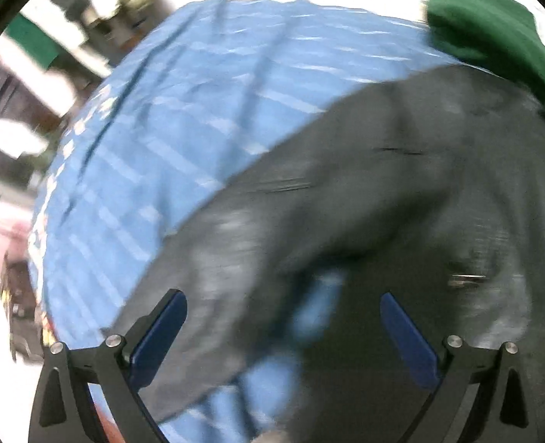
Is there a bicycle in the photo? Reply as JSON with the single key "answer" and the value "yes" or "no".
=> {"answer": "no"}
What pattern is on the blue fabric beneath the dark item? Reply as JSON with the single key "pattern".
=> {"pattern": "stripes"}
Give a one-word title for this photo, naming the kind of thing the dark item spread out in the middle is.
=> Garment
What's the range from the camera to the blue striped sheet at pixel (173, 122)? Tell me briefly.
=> 25.9 centimetres.
